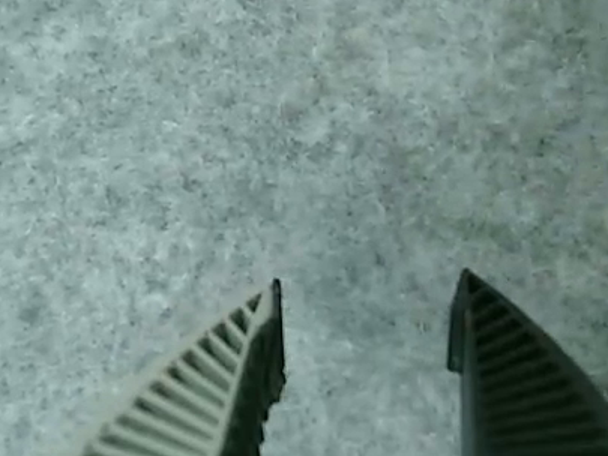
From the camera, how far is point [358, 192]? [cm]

About 15.9 centimetres

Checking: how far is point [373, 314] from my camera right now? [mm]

About 158 millimetres

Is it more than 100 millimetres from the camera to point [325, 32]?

Yep

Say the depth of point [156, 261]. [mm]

About 162 millimetres

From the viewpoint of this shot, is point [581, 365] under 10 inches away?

Yep

